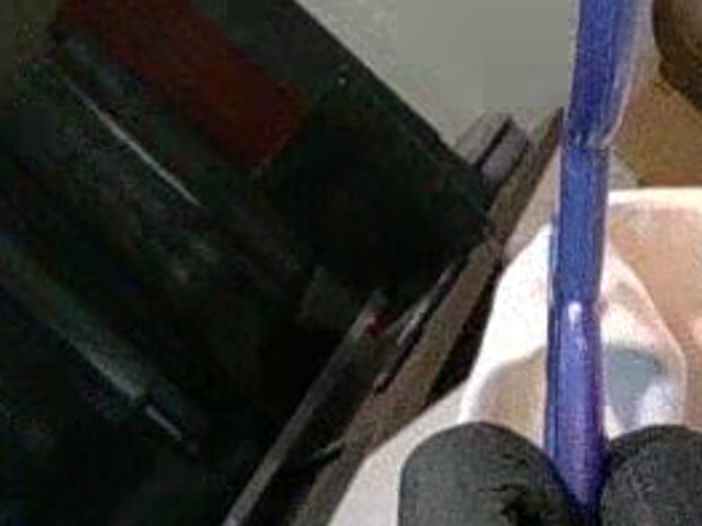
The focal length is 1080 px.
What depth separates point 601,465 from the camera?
0.088m

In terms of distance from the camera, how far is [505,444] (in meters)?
0.083

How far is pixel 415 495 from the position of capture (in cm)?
8.1

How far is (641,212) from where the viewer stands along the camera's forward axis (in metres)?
0.318

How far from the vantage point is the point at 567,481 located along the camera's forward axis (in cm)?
8.6

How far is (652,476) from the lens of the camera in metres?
0.079

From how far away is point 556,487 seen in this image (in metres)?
0.080

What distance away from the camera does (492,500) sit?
0.242 ft
